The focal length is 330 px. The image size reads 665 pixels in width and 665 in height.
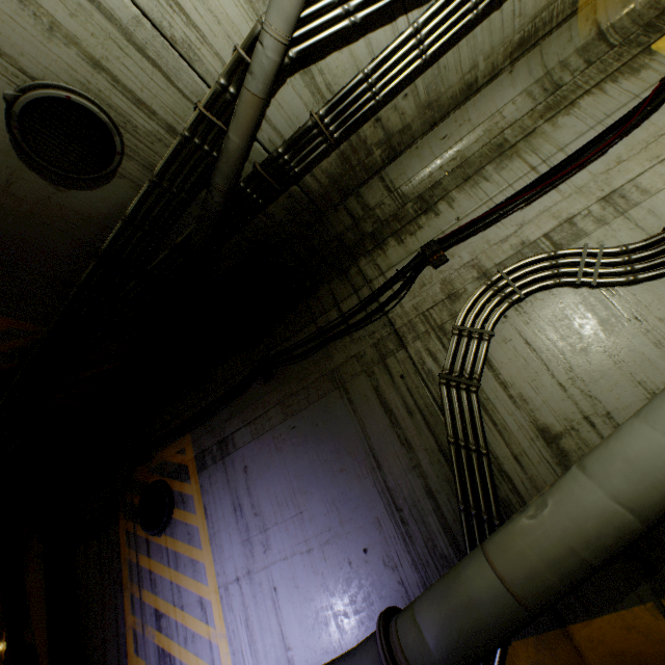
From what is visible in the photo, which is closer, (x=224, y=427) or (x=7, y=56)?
(x=7, y=56)

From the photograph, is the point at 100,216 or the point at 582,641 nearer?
the point at 582,641

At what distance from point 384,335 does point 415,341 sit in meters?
0.42

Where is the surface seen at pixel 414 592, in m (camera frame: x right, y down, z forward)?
(0.86, 2.73, 3.49)

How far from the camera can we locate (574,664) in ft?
9.18

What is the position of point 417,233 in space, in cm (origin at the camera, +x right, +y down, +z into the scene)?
(118, -138, 462)

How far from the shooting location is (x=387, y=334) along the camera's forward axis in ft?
14.5

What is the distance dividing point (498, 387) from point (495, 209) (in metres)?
2.16

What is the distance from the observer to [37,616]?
6.36 meters

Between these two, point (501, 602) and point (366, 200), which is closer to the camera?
point (501, 602)

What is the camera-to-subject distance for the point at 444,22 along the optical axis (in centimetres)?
336

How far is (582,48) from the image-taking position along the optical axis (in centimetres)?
410

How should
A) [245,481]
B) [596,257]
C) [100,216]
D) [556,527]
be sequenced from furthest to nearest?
[245,481], [100,216], [596,257], [556,527]

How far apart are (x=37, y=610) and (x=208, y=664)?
4.61 metres

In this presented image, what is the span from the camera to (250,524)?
4.66 m

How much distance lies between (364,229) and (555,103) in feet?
9.18

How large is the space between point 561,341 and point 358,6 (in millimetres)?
3713

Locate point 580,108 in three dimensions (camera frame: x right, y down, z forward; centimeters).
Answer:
(298, -270, 400)

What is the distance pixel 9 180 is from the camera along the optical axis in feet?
10.3

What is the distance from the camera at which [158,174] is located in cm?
347

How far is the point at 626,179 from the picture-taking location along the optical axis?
3572 mm

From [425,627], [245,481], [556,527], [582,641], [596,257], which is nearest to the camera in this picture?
[556,527]

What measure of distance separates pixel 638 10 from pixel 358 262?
14.3ft
